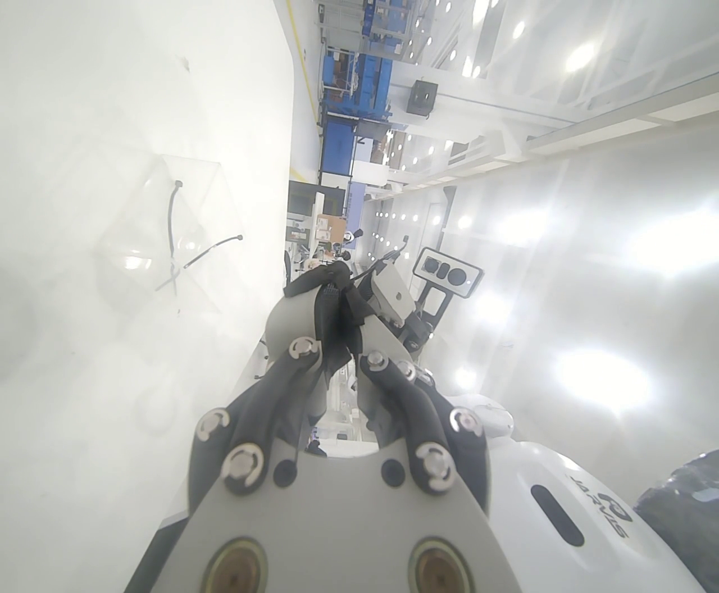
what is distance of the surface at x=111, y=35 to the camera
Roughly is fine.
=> 14 cm.
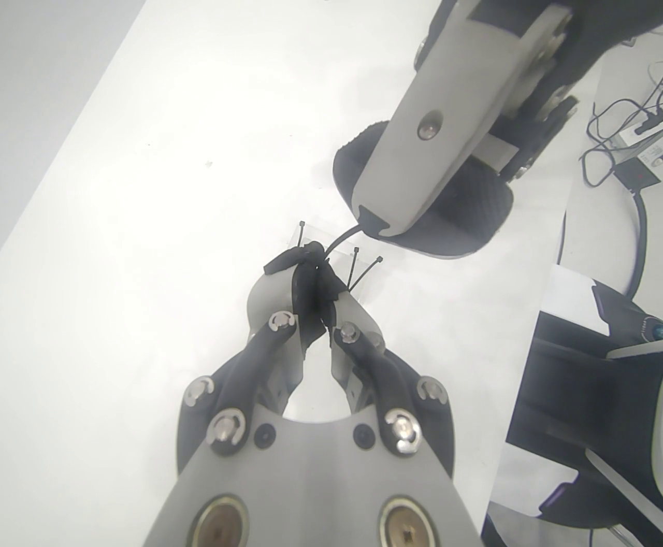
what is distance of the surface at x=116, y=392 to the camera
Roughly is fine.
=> 25 cm.
